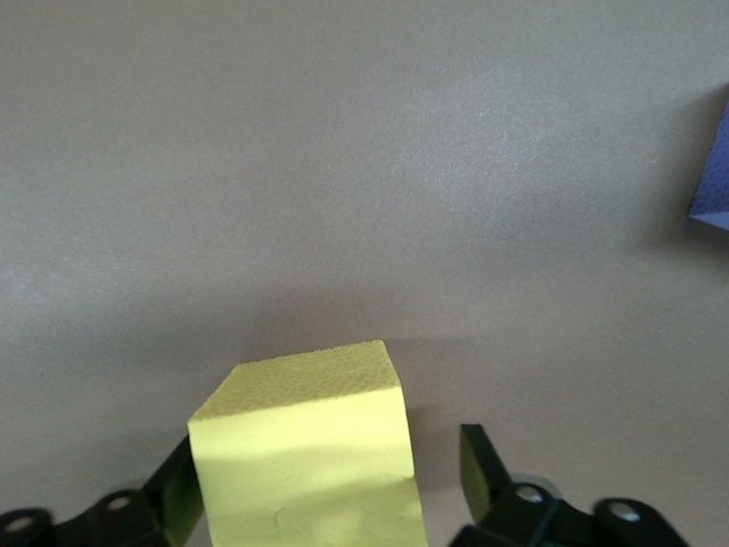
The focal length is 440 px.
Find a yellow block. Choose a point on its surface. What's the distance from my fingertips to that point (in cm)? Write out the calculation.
Where the fingertips would meet: at (338, 435), depth ≈ 16.4 cm
Yellow block: at (300, 441), depth ≈ 12.0 cm
Ahead = object depth - fingertip depth = 12.0 - 16.4 = -4.4 cm
Right of the fingertips ≈ -0.7 cm
Down from the fingertips ≈ -1.5 cm
Distance = sqrt(ahead^2 + right^2 + down^2) = sqrt((-4.4)^2 + (-0.7)^2 + (-1.5)^2) = 4.7 cm
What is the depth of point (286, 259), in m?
0.175
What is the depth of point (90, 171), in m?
0.169
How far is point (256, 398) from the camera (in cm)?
13.3
